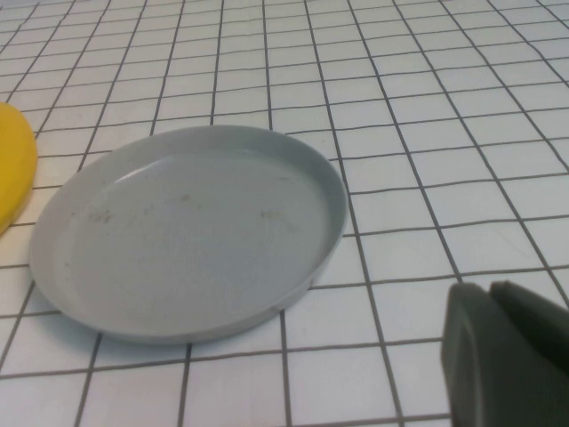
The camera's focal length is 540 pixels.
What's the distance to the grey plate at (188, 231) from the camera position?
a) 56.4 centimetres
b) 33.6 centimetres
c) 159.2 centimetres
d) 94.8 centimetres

b

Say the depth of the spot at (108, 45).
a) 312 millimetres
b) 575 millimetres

b

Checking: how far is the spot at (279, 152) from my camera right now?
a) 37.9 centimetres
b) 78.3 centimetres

a

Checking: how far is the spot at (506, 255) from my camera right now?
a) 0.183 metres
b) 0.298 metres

b

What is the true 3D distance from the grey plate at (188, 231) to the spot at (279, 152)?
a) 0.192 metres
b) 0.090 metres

b

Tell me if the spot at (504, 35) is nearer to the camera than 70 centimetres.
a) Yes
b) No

a

